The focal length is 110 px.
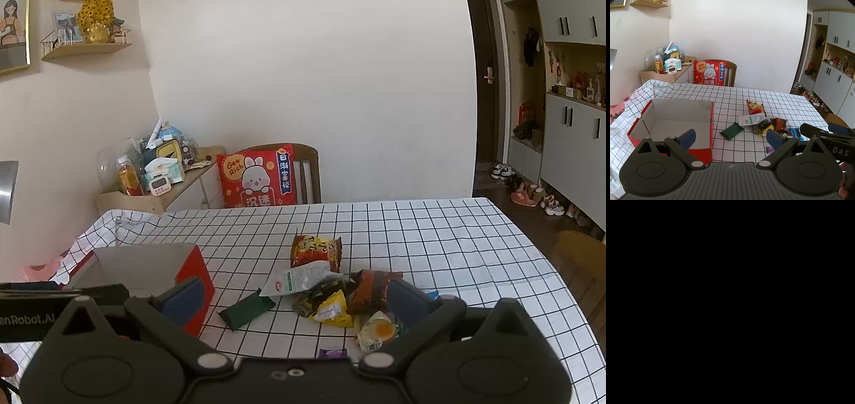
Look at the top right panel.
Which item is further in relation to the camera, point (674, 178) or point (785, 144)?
point (785, 144)

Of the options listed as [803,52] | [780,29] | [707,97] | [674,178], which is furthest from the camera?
[803,52]

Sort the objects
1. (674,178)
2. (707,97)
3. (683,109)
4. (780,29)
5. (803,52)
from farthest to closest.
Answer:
(803,52)
(780,29)
(707,97)
(683,109)
(674,178)

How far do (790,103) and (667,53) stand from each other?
3.692 feet

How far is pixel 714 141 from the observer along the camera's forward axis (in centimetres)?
40.8

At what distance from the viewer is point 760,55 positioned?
1.220m

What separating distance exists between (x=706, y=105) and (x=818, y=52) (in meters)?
3.264

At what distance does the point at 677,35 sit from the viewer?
1.060 meters

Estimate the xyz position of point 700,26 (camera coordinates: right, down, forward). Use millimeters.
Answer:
(-344, -833, 1028)

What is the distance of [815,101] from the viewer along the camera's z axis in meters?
2.111

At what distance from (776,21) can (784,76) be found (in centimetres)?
70.7

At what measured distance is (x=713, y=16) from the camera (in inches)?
38.21

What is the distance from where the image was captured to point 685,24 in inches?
39.35

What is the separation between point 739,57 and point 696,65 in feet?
1.617

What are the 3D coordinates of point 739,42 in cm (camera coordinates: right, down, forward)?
(9.5, -66.5, 114.1)

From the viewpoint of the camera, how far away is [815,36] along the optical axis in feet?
6.781

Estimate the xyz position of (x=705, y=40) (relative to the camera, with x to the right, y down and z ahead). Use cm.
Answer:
(-28.7, -68.9, 112.5)

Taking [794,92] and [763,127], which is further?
[794,92]

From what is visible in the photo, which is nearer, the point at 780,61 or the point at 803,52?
the point at 780,61

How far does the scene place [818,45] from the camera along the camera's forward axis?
2110mm

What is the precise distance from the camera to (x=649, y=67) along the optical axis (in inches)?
28.02

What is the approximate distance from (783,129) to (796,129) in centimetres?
7.0

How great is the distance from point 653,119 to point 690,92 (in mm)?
308
